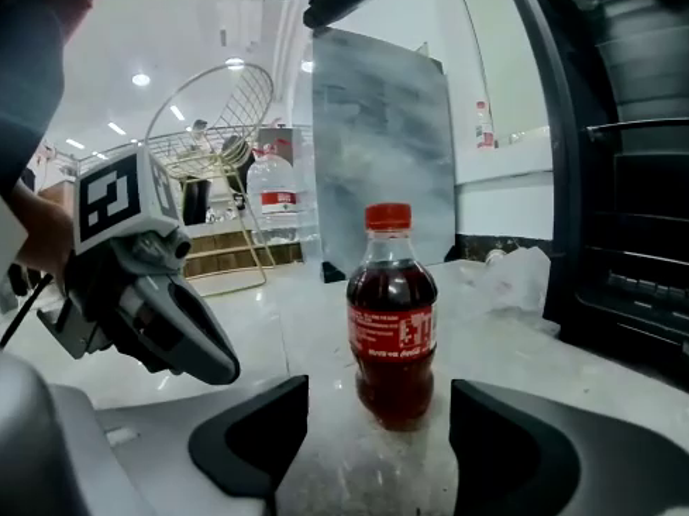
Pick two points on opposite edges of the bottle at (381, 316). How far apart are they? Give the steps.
True size ≈ 5.3 cm
Endpoints: (348, 316), (434, 316)
Size in the image = 434 − 348 = 86 px
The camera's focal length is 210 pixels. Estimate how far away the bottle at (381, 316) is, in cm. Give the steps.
Depth = focal length × true size / size in the image = 210 × 5.3 / 86 = 12.9 cm
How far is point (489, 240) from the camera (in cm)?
71.3
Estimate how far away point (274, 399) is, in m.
0.062
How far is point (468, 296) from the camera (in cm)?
40.9
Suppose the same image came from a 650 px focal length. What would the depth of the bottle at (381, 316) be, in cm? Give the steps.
Depth = focal length × true size / size in the image = 650 × 5.3 / 86 = 40.1 cm
